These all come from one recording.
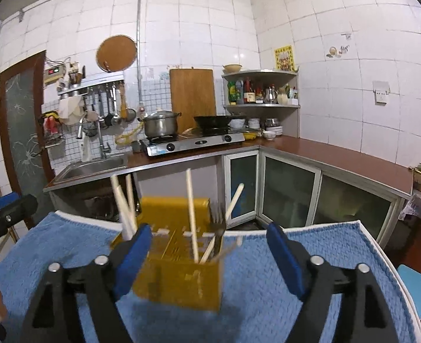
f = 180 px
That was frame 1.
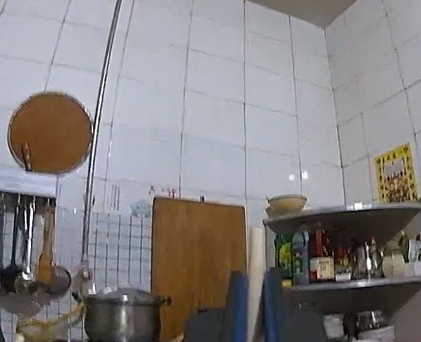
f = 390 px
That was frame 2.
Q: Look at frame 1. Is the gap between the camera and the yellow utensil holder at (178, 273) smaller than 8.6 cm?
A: No.
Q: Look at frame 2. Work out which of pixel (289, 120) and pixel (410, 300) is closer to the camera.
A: Pixel (410, 300).
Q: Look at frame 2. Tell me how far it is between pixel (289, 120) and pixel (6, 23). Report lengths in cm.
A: 156.7 cm.
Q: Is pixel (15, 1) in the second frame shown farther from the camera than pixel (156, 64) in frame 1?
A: Yes.
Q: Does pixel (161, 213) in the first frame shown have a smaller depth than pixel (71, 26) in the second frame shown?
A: Yes.
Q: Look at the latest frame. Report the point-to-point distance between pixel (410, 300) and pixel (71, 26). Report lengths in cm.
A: 204.7 cm.
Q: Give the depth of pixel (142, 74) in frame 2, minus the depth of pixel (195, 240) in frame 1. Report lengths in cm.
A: 157.0 cm.
